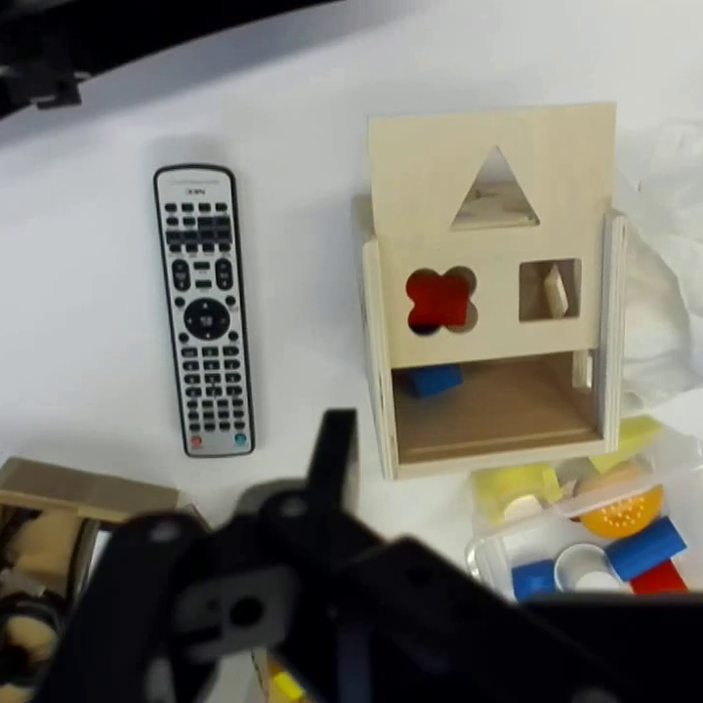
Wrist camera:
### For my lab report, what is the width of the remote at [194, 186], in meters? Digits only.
0.049

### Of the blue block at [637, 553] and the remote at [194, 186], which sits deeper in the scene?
blue block

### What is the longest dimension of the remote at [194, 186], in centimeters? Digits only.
20.5

